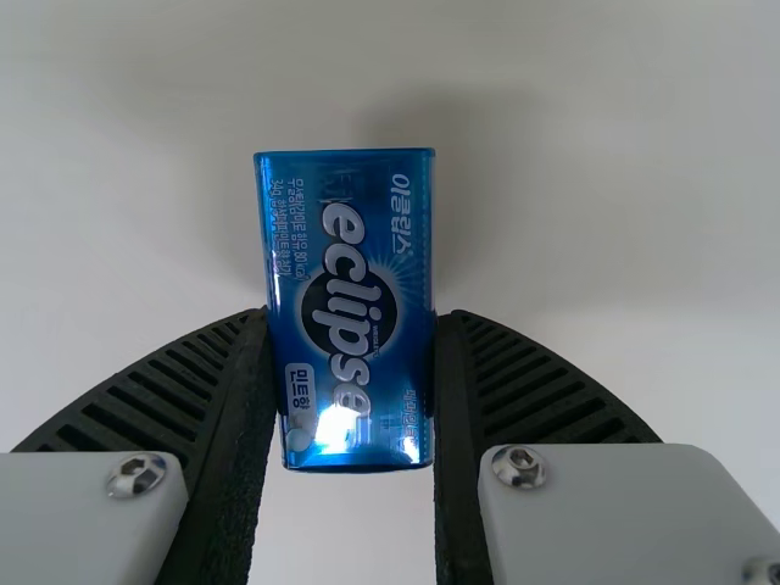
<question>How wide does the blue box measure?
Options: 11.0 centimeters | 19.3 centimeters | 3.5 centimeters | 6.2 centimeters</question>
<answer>3.5 centimeters</answer>
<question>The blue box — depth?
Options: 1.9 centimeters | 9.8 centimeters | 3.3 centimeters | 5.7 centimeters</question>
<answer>9.8 centimeters</answer>
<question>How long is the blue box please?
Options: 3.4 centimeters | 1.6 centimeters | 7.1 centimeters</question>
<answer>7.1 centimeters</answer>
